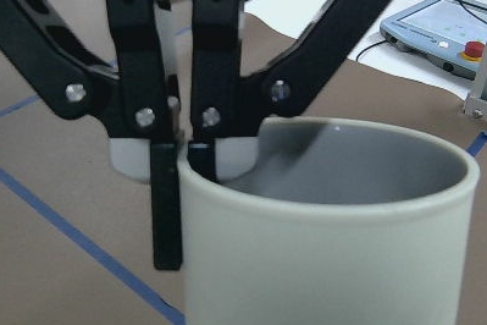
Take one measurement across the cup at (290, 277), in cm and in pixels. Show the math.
Physical span ≈ 7.6 cm
Edge pixels: (184, 277), (460, 277)
Span in pixels = 460 − 184 = 276 px
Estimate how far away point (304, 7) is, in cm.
107.7
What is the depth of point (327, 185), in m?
0.192
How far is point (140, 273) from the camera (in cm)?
42.2
